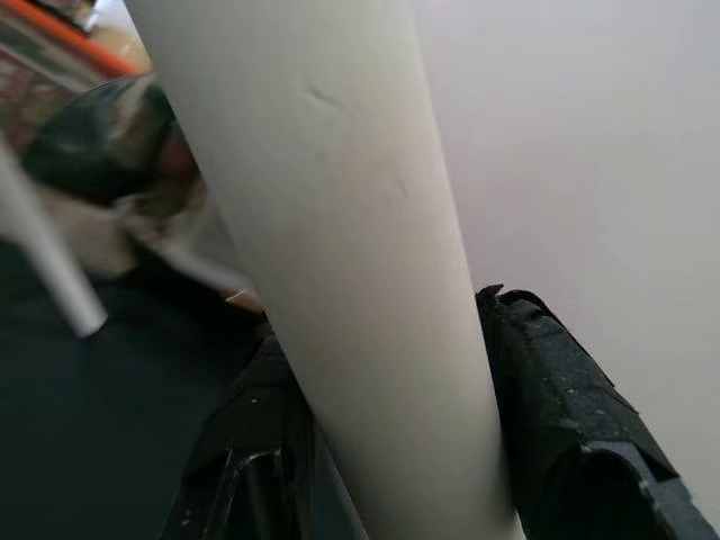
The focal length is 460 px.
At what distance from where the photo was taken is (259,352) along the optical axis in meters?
0.08

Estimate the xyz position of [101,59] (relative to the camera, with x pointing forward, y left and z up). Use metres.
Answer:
(0.899, 0.517, 0.404)

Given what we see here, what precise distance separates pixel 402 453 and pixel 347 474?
1.3 centimetres

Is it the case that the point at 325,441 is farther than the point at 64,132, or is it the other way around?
the point at 64,132

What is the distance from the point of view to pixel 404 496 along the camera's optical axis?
0.07m

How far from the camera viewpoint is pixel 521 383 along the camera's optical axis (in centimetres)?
6.7

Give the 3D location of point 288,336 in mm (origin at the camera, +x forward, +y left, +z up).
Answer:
(63, 10, -10)

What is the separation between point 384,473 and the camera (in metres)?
0.07

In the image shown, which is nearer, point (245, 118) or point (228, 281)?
point (245, 118)

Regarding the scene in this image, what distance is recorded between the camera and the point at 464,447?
0.215 feet

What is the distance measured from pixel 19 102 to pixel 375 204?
1.06 meters

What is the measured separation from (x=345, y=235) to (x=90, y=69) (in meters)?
1.07

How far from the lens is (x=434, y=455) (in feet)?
0.21

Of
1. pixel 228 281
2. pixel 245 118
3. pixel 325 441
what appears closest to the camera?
pixel 245 118

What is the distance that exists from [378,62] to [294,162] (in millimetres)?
15

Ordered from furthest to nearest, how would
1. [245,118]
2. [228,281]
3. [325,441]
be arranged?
[228,281]
[325,441]
[245,118]

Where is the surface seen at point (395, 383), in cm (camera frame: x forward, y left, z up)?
(6.0, -0.4, -1.6)

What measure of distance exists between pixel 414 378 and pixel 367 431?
0.036 feet

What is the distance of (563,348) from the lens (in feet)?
0.22

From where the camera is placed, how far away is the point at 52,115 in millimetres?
871

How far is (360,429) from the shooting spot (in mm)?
64

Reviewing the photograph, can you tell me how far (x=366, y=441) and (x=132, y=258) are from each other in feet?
2.63

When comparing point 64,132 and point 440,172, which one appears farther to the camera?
point 64,132
